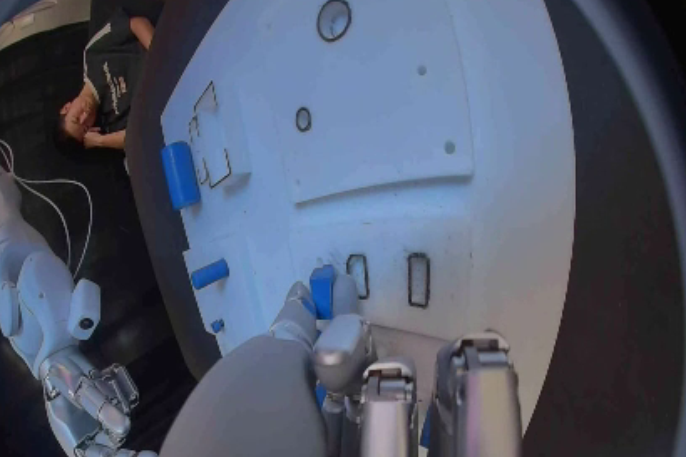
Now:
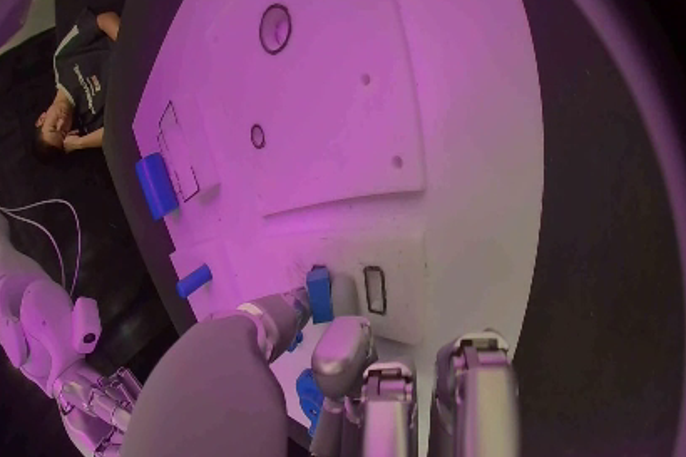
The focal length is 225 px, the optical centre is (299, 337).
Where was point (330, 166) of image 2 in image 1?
[380, 149]
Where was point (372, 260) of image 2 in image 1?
[417, 247]
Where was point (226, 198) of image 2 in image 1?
[256, 187]
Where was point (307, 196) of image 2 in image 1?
[352, 179]
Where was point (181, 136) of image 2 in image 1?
[217, 117]
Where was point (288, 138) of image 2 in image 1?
[337, 120]
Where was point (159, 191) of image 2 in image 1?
[183, 179]
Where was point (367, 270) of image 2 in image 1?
[411, 258]
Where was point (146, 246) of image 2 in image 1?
[156, 248]
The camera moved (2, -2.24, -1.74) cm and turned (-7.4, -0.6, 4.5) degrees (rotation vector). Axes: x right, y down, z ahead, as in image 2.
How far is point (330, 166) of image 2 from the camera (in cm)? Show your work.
Match in image 1: (380, 149)
Lens distortion: too large to triangulate
Estimated depth ≈ 10.2 cm
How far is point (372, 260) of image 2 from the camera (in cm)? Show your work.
Match in image 1: (417, 247)
Lens distortion: too large to triangulate
Estimated depth ≈ 11.6 cm
